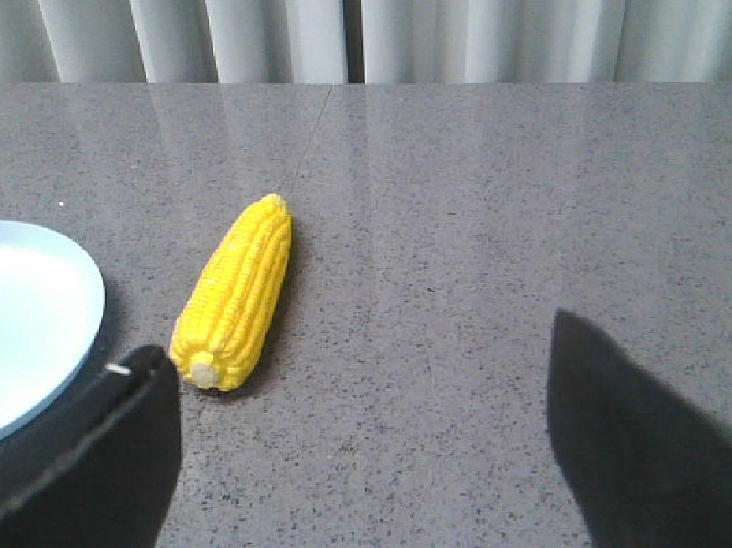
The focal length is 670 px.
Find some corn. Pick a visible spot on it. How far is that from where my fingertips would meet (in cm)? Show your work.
Where the fingertips would meet: pixel (371, 388), depth: about 11.7 cm
Corn: pixel (219, 330), depth: about 36.2 cm
Ahead = object depth - fingertip depth = 36.2 - 11.7 = 24.5 cm
Right of the fingertips: about -7.5 cm
Down from the fingertips: about 3.6 cm
Straight-line distance = sqrt(ahead^2 + right^2 + down^2) = sqrt(24.5^2 + (-7.5)^2 + 3.6^2) = 25.9 cm
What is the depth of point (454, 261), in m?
0.476
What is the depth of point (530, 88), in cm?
72.7
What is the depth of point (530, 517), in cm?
31.2
